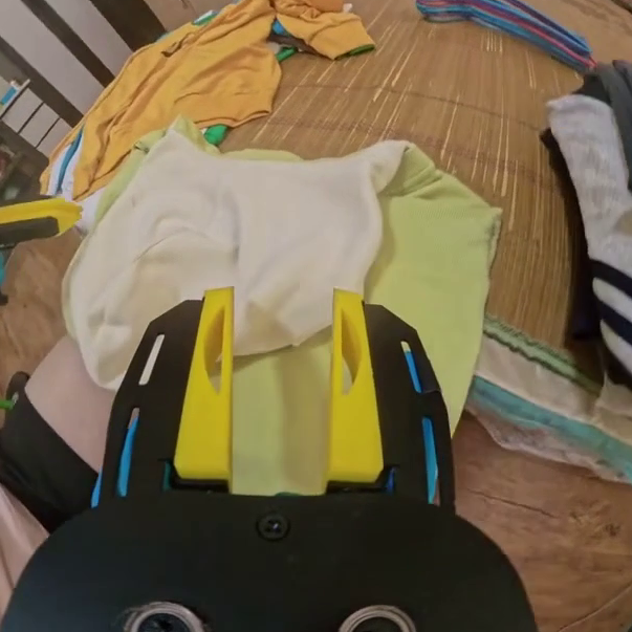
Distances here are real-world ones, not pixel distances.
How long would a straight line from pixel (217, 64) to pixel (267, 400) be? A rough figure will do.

approximately 560 mm

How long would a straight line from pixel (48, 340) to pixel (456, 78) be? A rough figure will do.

approximately 2074 mm

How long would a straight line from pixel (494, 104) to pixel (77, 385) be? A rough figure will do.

approximately 668 mm

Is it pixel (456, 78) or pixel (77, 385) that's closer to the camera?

pixel (77, 385)

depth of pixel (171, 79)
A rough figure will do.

approximately 438 mm

